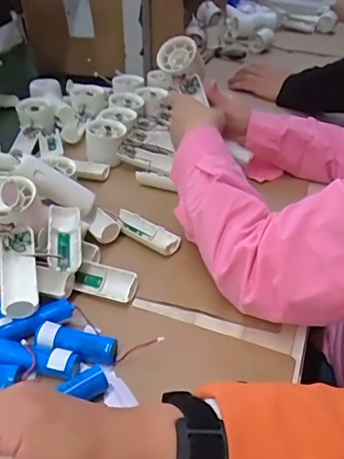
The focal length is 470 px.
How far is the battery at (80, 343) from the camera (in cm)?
42.4
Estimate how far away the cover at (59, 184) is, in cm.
54.8
